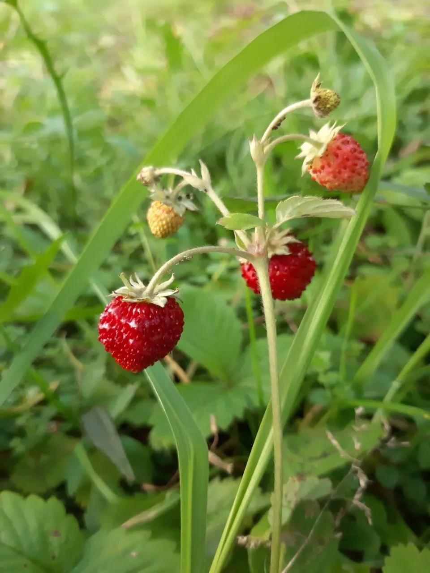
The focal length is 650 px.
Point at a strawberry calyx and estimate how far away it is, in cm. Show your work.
Location: (144, 291)
Edges: (114, 290), (177, 292)
Size in the image = sqrt((177 - 114)^2 + (292 - 290)^2) = 63 px
Actual size: about 1.1 cm
Distance from the camera = focal length * actual size / size in the image = 650 * 1.1 / 63 = 11.3 cm
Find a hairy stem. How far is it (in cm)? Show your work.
Location: (190, 255)
Edges: (151, 279), (257, 257)
Size in the image = sqrt((257 - 151)^2 + (279 - 257)^2) = 108 px
Actual size: about 1.7 cm
Distance from the camera = focal length * actual size / size in the image = 650 * 1.7 / 108 = 10.2 cm
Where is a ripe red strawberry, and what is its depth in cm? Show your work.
Location: (141, 325)
Edges: (117, 361), (171, 280)
Size in the image = sqrt((171 - 117)^2 + (361 - 280)^2) = 97 px
Actual size: about 1.6 cm
Distance from the camera = focal length * actual size / size in the image = 650 * 1.6 / 97 = 10.7 cm
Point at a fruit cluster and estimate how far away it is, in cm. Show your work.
Location: (284, 255)
Edges: (105, 347), (348, 136)
Size in the image = sqrt((348 - 105)^2 + (347 - 136)^2) = 322 px
Actual size: about 5.4 cm
Distance from the camera = focal length * actual size / size in the image = 650 * 5.4 / 322 = 10.9 cm
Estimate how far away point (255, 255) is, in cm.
10.4
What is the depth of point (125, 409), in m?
0.152
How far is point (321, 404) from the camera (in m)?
0.149
